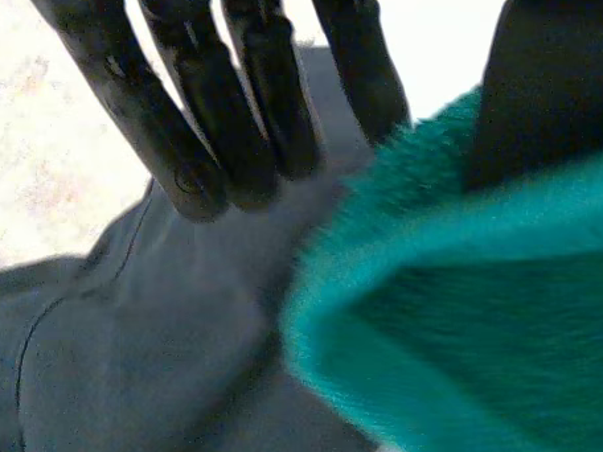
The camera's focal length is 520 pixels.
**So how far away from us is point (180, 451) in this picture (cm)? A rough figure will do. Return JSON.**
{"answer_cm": 17}

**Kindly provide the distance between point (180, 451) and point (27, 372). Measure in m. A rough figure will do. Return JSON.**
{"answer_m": 0.06}

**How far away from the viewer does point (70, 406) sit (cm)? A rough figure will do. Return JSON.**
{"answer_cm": 18}

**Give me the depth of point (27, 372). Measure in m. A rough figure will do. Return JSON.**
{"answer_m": 0.18}

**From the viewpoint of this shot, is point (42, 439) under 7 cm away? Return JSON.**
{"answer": false}

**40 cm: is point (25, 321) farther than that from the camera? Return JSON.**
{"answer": false}

